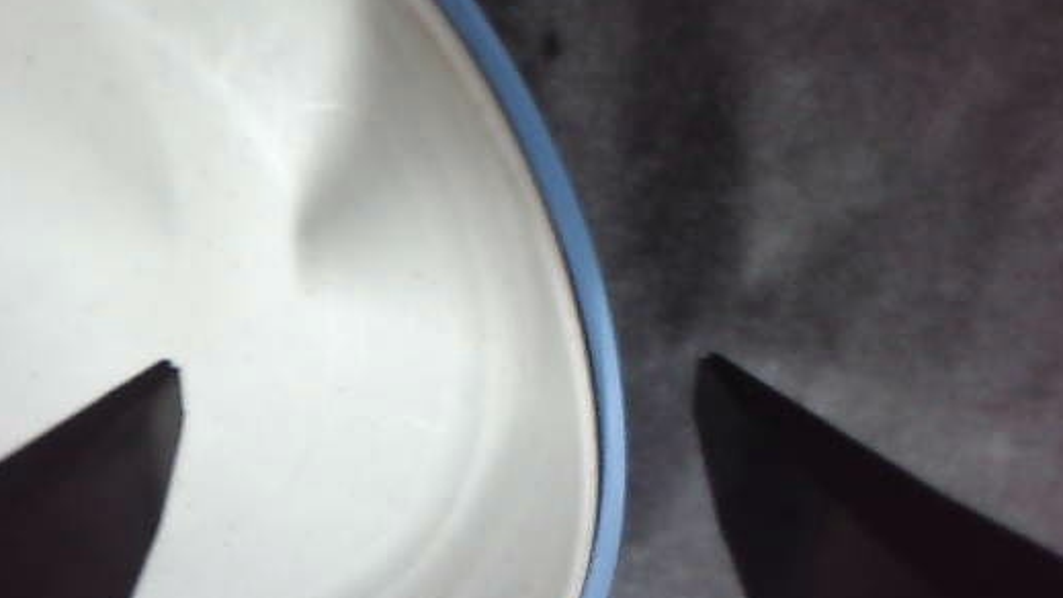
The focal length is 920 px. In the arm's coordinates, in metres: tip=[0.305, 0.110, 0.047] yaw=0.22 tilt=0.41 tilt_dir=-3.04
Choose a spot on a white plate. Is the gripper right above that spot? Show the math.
White plate: pixel (74, 193)
Going straight down, the gripper lands at: (477, 343)
Error right in the image ≈ -0.073 m
Error up in the image ≈ 0.012 m
Image right, in the arm's axes = (cos(yaw), sin(yaw)) = (cos(0.22), sin(0.22)) = (0.976, 0.218)
Image up, in the arm's axes = (-sin(yaw), cos(yaw)) = (-0.218, 0.976)
Move = error right × image right + error up × image up = -0.073 × (0.976, 0.218) + 0.012 × (-0.218, 0.976) = (-0.074, -0.004) m
Target = tip + move = (0.305, 0.110) + (-0.074, -0.004) = (0.231, 0.106) m
Length of the move = √((-0.074)² + (-0.004)²) = 0.074 m
Lined up (within 0.02 m)? 0.074 ≥ 0.02, so no
